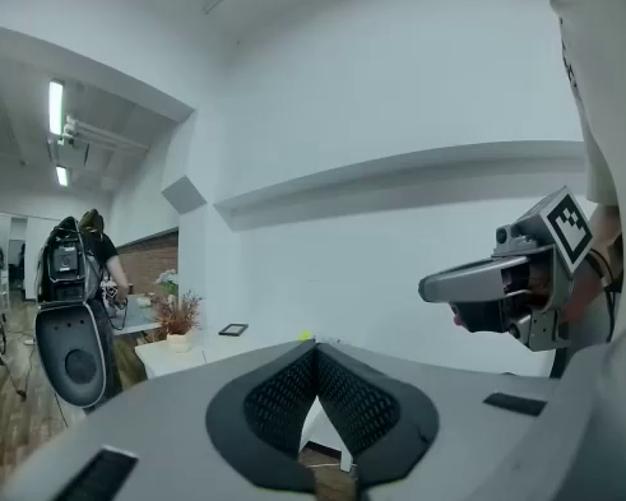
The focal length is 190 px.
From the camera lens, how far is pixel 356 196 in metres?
0.80

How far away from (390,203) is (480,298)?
664 millimetres

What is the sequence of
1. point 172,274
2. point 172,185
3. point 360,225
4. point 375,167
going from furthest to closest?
point 172,274 > point 172,185 > point 360,225 > point 375,167

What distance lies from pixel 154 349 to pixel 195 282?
1.584ft

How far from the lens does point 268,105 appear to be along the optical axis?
883mm

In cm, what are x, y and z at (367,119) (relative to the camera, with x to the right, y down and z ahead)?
(20.3, -49.3, 61.7)

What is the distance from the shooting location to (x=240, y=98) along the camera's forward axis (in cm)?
102.4

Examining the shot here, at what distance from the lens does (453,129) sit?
47.1cm

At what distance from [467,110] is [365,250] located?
2.129 ft

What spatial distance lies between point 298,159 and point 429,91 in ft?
1.89

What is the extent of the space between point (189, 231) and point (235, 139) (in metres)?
0.65

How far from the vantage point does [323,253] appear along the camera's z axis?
34.27 inches

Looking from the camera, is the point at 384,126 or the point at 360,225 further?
the point at 360,225

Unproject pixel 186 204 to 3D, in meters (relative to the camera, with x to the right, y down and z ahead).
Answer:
(-0.824, -0.294, 1.112)

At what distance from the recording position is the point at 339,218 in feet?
2.74

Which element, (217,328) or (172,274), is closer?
(217,328)

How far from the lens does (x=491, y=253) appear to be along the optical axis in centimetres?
53.8

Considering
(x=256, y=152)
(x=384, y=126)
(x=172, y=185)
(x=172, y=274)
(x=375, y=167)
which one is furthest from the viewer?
(x=172, y=274)

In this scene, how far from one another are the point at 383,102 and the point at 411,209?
0.43 metres

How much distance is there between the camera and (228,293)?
1.12 m

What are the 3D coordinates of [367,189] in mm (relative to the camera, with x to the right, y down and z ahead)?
(233, -261, 777)

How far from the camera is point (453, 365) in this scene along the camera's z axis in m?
0.58

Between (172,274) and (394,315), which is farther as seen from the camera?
(172,274)
